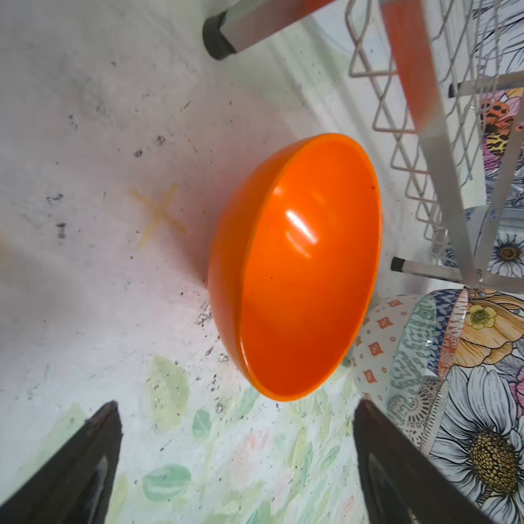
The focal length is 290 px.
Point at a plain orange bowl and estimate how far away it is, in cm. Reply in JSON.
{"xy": [294, 257], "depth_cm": 17.9}
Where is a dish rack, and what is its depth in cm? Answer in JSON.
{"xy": [431, 60], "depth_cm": 9.9}
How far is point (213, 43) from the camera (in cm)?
13.4
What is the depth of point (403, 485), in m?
0.070
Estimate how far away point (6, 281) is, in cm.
10.1
